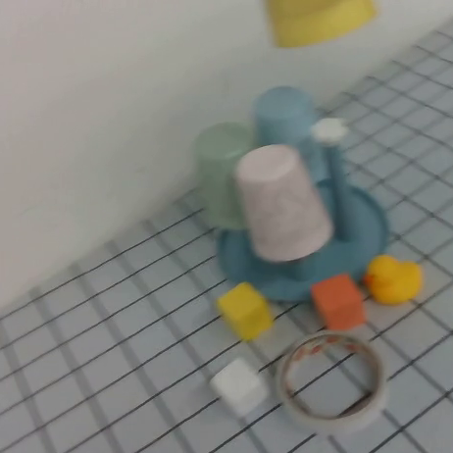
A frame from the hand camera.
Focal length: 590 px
Prompt: To fill a windowsill from end to end, which would you need a greater number of, the white cube @ [236, 382] or the tape roll? Format: JSON
Response: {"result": "the white cube"}

Prompt: Dragging a cursor across the photo from the right edge to the left edge, which would it pass first, the yellow cube @ [245, 309] or the tape roll? Format: JSON
Response: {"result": "the tape roll"}

Prompt: Filling the blank in 'the tape roll is to the ___ of the white cube @ [236, 382]', which word makes it false, right or left? Format: JSON
Response: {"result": "left"}

Prompt: If you wanted to hide one of these under the other, which would go underneath, the tape roll or the white cube @ [236, 382]? Format: JSON
Response: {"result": "the white cube"}

Prompt: If pixels are streamed from the bottom row upward, does the yellow cube @ [245, 309] arrive after the tape roll? Format: JSON
Response: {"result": "yes"}

